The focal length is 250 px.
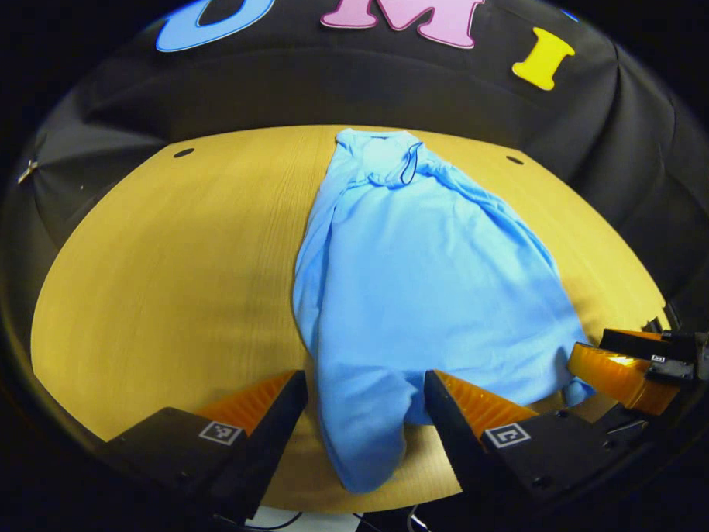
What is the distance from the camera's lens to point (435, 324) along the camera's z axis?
0.586 feet

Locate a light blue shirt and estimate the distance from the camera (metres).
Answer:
(417, 284), 0.205 metres

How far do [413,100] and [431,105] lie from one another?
0.171 feet

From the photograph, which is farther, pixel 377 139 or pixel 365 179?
pixel 377 139

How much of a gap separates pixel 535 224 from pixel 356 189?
0.27 metres

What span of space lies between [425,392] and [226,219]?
0.896 ft

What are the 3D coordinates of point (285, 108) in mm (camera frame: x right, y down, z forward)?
(-174, -424, 469)

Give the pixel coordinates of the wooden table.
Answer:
(168, 277)

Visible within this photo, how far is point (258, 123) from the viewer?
1.633 ft

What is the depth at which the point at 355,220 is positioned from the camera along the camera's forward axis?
254 mm

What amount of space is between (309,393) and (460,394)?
9.4 cm

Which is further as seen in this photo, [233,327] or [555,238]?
[555,238]

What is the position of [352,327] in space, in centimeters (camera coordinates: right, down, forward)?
(-0.2, 4.9, 17.2)

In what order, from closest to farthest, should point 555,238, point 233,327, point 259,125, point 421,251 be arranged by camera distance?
point 233,327
point 421,251
point 555,238
point 259,125

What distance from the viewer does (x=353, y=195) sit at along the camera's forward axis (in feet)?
0.95

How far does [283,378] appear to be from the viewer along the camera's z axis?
4.99 inches

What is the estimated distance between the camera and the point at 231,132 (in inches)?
19.89

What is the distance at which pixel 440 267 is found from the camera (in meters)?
0.22

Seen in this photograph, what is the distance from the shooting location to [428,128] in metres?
0.56
